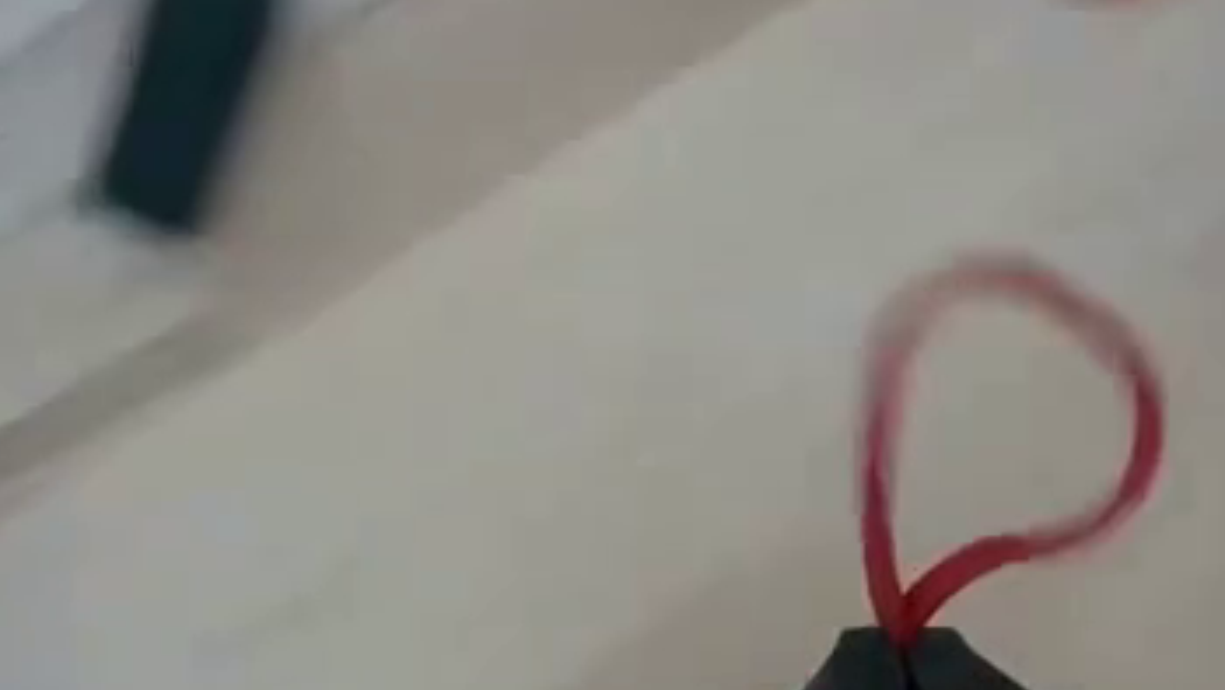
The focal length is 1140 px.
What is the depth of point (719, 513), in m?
0.243
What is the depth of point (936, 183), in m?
0.249
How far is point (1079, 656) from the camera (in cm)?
24.8
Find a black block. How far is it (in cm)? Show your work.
Position in the image: (190, 82)
Edge pixels: (130, 59), (246, 100)
Size in pixels = sqrt((246 - 130)^2 + (100 - 59)^2) = 123 px
Actual size: about 2.6 cm
Depth = focal length * actual size / size in pixels = 1140 * 2.6 / 123 = 24.1 cm
